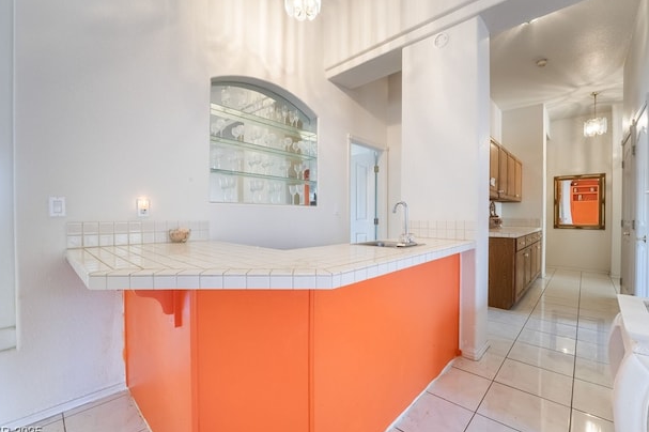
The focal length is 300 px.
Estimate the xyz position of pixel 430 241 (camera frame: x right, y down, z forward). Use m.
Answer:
(0.79, 0.19, 2.22)

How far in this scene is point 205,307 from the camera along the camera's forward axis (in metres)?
1.13

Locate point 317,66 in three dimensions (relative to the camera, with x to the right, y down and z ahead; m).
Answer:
(-0.08, -1.56, 3.12)

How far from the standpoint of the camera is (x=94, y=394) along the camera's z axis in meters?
1.79

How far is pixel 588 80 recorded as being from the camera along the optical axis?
4.21m

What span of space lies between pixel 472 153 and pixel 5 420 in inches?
126

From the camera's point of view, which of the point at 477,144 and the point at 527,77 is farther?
the point at 527,77

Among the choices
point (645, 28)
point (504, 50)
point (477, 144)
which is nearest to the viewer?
point (477, 144)

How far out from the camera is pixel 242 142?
2628 mm

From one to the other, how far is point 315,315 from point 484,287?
5.90 ft

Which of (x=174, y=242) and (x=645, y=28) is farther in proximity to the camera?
(x=645, y=28)

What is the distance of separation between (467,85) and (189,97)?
2.07 m

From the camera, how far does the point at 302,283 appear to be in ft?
3.19

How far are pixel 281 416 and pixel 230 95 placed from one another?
238 cm

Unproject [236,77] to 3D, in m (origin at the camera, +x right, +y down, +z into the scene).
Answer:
(-0.73, -1.16, 2.49)

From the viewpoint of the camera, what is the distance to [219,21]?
7.66ft

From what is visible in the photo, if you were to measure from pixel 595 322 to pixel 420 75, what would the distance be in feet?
9.94

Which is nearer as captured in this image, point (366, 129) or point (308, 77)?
point (308, 77)

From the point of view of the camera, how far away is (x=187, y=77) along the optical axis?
2170mm

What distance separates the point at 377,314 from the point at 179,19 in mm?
2368

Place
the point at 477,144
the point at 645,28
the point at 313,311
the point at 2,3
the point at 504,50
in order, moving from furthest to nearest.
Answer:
the point at 504,50 → the point at 645,28 → the point at 477,144 → the point at 2,3 → the point at 313,311

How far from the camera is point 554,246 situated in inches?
237

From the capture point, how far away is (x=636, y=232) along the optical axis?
9.83 feet
